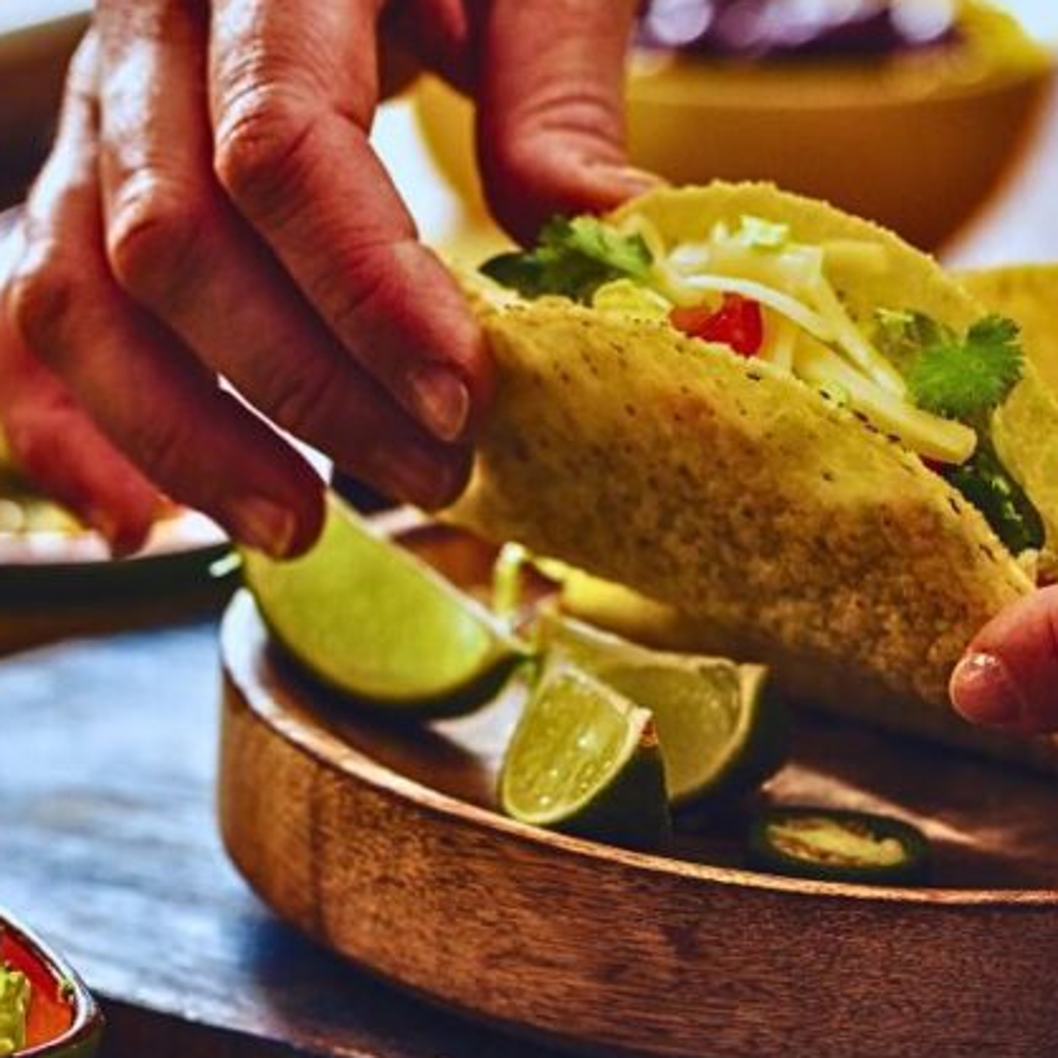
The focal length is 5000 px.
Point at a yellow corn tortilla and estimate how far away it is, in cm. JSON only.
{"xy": [773, 477], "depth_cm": 86.1}
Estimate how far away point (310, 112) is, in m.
0.876
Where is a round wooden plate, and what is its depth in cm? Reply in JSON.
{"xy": [717, 920], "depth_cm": 81.6}
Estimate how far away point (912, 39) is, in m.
1.319
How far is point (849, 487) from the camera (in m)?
0.851
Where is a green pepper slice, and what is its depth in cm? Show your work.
Location: (839, 844)
Endpoints: (750, 833), (925, 856)
Size in the image = sqrt((925 - 750)^2 + (856 - 833)^2) = 177 px
Real size ≈ 3.0 cm
Depth = focal length * real size / size in the image = 5000 * 3.0 / 177 = 84.7 cm
